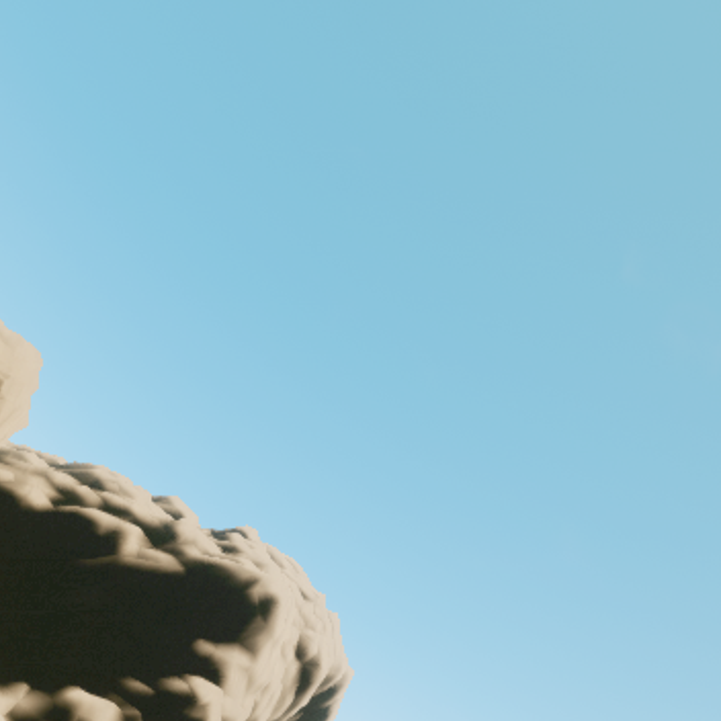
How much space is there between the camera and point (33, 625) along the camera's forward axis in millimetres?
23844

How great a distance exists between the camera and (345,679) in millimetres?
41432

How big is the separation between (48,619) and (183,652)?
5848 mm

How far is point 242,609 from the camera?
30.4m

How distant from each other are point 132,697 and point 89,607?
3809 mm

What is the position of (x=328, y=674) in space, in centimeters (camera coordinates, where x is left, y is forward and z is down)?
(229, 3917, 1778)

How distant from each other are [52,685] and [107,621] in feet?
10.8

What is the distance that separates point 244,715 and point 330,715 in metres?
14.9

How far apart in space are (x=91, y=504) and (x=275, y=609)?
32.5 ft

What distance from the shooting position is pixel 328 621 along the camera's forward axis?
39.7m

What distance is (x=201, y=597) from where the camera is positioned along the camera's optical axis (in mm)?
29133

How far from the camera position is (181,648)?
1085 inches

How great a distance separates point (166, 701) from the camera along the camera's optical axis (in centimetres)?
2567

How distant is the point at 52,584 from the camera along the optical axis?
25.6m

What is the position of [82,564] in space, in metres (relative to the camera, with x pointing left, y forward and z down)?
(11.66, 26.36, 8.37)

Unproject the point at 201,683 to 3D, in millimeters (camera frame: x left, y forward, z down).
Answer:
(6673, 26854, 12905)

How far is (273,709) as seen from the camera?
3429 centimetres
